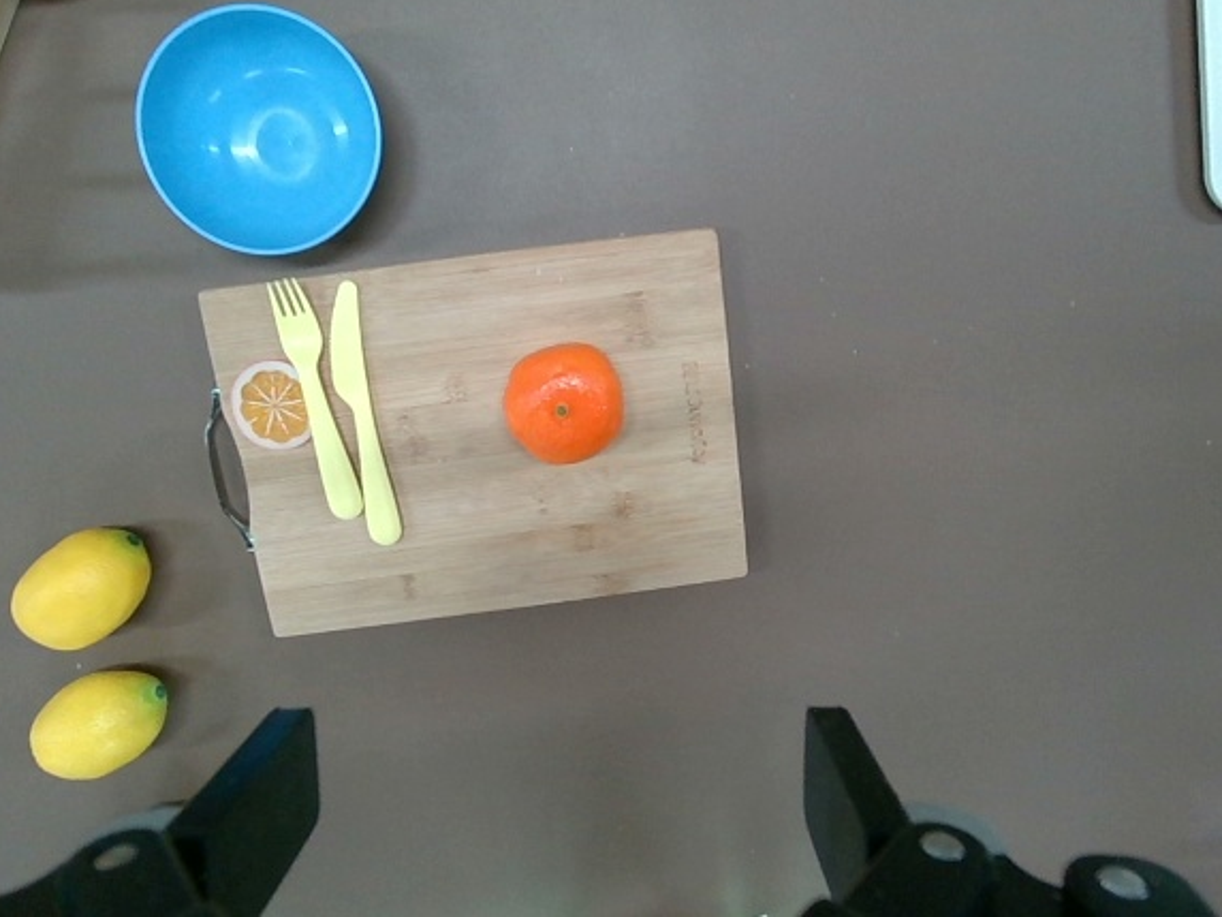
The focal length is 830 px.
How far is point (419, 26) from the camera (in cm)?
50.4
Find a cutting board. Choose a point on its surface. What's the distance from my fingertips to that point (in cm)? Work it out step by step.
Where the fingertips would meet: pixel (563, 726), depth ≈ 16.4 cm
Cutting board: pixel (507, 531), depth ≈ 55.6 cm
Forward = object depth − fingertip depth = 55.6 − 16.4 = 39.2 cm
Right of the fingertips ≈ -6.2 cm
Down from the fingertips ≈ 1.7 cm
Distance = √(forward² + right² + down²) = √(39.2² + (-6.2)² + 1.7²) = 39.7 cm
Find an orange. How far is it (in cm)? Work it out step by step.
Pixel: (562, 394)
Edge pixels: (505, 402), (622, 402)
Apparent span = 622 − 505 = 117 px
Physical span ≈ 7.0 cm
Depth = focal length × physical span / apparent span = 830 × 7.0 / 117 = 49.7 cm
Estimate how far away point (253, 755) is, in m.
0.131
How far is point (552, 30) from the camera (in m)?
0.509
